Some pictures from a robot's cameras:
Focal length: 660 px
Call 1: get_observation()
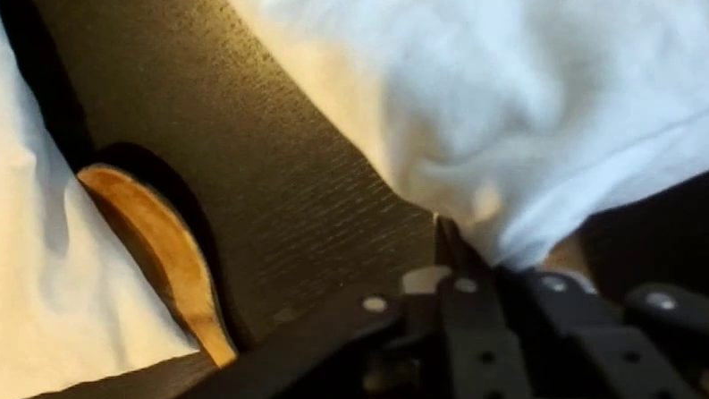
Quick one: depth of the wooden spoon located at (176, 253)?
approximately 292 mm
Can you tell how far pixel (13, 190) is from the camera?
approximately 259 mm
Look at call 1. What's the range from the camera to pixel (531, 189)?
approximately 136 mm
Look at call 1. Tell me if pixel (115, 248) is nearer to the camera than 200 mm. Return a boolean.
false
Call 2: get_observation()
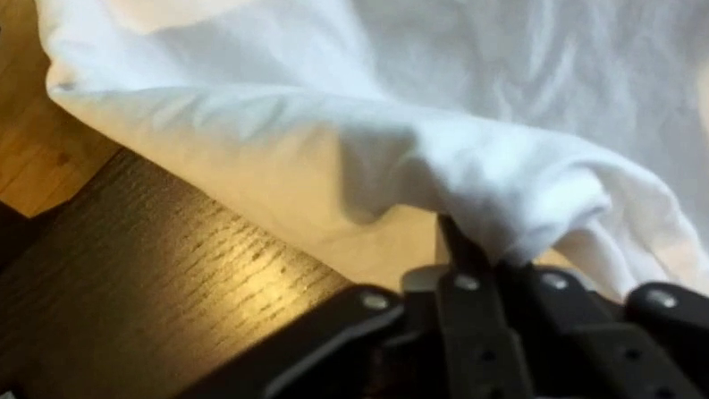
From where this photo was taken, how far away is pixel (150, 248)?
approximately 322 mm
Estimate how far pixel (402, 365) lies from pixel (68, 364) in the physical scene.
approximately 274 mm
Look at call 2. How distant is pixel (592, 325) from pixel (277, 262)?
approximately 224 mm
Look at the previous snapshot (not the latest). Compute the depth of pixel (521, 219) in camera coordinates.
approximately 135 mm
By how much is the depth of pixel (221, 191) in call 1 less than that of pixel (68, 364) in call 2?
64 mm
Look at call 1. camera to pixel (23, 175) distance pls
approximately 254 mm
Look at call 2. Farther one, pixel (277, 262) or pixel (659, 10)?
pixel (277, 262)
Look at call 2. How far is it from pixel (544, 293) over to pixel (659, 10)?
approximately 175 mm
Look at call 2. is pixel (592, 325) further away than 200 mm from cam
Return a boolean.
false
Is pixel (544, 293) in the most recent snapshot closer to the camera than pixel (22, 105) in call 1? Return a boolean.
true
